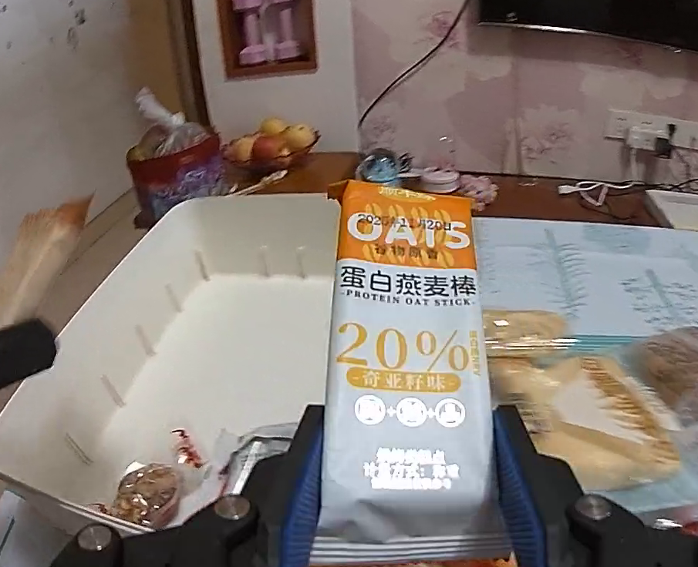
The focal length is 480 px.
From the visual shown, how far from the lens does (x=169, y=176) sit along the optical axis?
982mm

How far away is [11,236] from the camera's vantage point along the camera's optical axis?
64.98 inches

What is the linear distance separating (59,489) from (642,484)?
1.178 feet

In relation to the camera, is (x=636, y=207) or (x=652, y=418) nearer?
(x=652, y=418)

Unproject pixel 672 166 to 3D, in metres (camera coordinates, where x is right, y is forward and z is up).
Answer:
(0.969, 1.156, 0.370)

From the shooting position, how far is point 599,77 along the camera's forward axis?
1094 mm

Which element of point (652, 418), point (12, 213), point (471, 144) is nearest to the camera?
point (652, 418)

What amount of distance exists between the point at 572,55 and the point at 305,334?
115.6 cm

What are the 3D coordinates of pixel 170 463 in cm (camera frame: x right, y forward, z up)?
(-12.8, 29.9, -12.4)

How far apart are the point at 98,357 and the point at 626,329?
0.430m

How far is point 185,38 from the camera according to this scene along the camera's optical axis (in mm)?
2545

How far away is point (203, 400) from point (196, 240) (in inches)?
6.96

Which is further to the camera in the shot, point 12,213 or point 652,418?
point 12,213

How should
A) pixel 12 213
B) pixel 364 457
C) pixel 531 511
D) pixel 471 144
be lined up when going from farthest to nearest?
1. pixel 12 213
2. pixel 471 144
3. pixel 364 457
4. pixel 531 511

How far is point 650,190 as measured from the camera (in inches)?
43.72

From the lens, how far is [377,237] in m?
0.125

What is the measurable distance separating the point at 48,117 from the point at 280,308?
6.687ft

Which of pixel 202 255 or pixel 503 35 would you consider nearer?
pixel 202 255

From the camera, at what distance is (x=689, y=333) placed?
10.92 inches

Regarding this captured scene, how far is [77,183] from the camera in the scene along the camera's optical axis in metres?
2.021

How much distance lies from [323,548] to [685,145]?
150.7 centimetres

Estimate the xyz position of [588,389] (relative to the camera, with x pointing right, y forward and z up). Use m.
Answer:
(0.135, 0.239, -0.061)

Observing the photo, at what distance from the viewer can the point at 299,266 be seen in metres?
0.454
